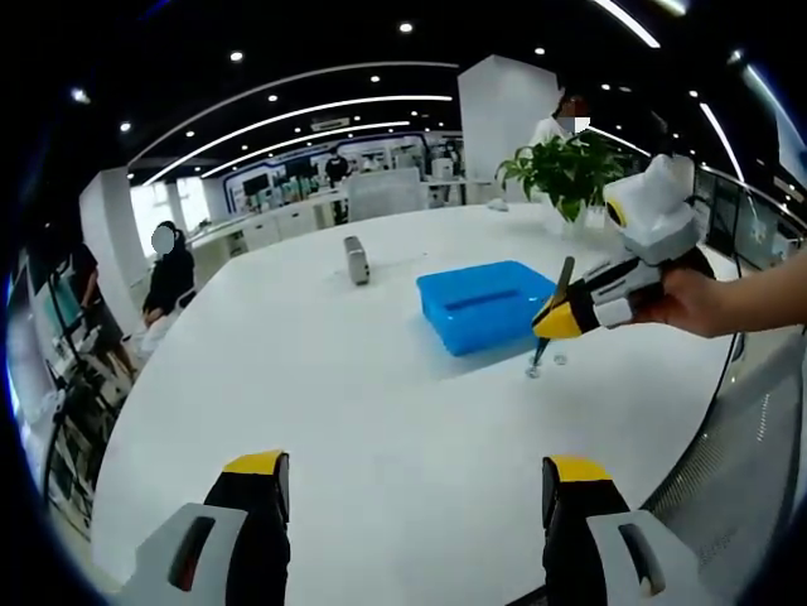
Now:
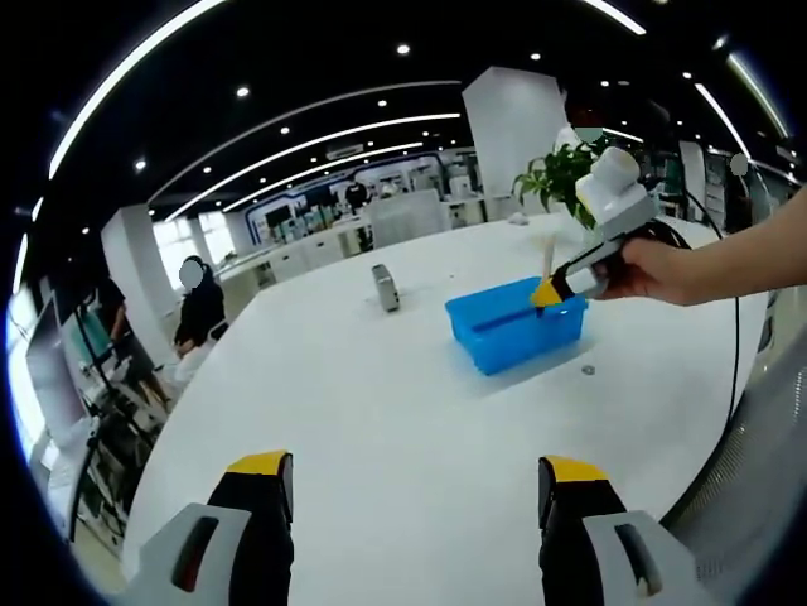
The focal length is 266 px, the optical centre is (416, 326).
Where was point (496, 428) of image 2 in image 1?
[462, 411]
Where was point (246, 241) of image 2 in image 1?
[221, 209]
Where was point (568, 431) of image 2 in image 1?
[537, 419]
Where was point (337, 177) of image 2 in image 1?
[319, 149]
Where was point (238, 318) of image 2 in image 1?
[206, 286]
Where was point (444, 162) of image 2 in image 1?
[429, 143]
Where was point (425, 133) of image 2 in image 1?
[414, 113]
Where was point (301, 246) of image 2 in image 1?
[276, 216]
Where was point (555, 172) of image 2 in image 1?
[542, 162]
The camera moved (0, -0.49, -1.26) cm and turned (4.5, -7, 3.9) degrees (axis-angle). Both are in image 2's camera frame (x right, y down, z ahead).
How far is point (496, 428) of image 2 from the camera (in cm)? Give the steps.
Same point in image 1: (462, 411)
Lens distortion: too large to triangulate
Depth by eye ≈ 23.7 cm
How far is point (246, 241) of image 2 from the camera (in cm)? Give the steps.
Same point in image 1: (221, 209)
Lens distortion: too large to triangulate
Depth by eye ≈ 485.4 cm
